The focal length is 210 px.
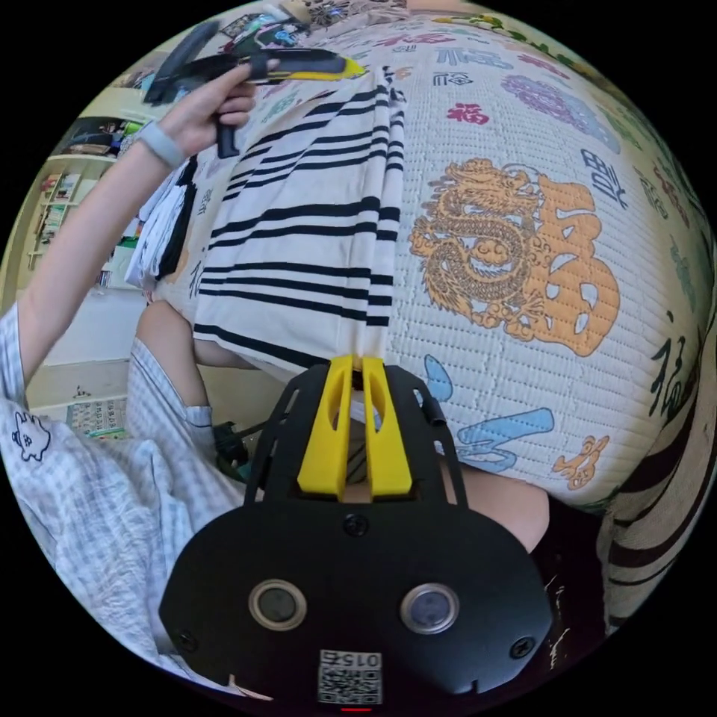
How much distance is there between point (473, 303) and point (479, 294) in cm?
1.0

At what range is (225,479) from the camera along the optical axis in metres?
0.284

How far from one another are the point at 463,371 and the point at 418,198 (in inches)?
7.36

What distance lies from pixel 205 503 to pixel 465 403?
386 millimetres

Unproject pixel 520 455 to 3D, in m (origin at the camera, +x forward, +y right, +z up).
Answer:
(0.153, 0.152, -0.085)

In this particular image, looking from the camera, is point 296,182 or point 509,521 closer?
point 509,521

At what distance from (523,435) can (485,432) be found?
39mm

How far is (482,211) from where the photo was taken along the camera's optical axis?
0.510ft

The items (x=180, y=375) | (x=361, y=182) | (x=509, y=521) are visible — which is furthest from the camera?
(x=180, y=375)

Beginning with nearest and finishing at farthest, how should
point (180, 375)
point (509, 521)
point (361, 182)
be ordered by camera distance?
point (509, 521) < point (361, 182) < point (180, 375)

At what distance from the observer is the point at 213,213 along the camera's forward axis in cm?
34.8

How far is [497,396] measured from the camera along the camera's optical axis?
0.162 m

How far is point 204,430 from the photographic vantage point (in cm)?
40.0

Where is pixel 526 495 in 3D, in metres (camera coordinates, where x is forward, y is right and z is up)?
(0.147, 0.168, -0.132)

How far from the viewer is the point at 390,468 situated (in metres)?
0.064

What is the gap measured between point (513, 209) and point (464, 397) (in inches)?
7.81

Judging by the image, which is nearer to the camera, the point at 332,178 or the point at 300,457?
the point at 300,457

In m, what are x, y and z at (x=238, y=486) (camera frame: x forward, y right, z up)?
(0.292, -0.210, -0.210)

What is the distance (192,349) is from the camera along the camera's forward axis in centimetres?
45.6

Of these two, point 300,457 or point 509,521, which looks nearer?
point 300,457

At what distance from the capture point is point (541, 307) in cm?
14.6

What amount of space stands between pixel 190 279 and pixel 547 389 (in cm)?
67.5

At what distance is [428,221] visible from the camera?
0.588ft
